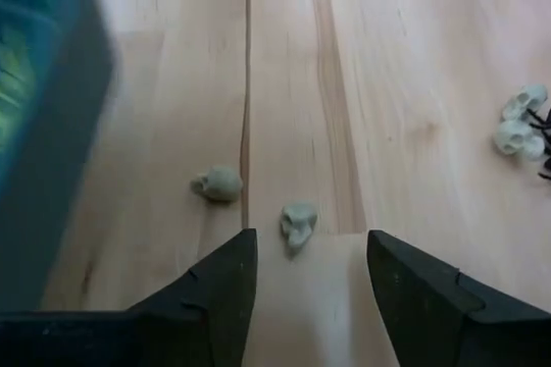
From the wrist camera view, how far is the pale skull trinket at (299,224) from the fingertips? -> Approximately 11 mm.
